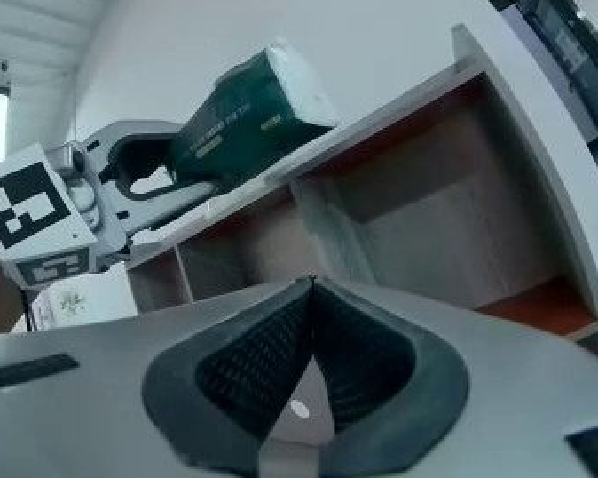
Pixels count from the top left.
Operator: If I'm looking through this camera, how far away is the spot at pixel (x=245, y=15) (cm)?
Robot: 47.2 cm
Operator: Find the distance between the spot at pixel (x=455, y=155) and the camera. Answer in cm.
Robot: 32.9 cm
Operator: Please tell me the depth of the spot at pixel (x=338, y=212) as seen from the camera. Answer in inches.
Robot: 15.6 in
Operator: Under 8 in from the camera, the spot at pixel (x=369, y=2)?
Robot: Nope
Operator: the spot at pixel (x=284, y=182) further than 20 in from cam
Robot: Nope
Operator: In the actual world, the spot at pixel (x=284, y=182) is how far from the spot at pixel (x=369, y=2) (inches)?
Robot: 13.6 in
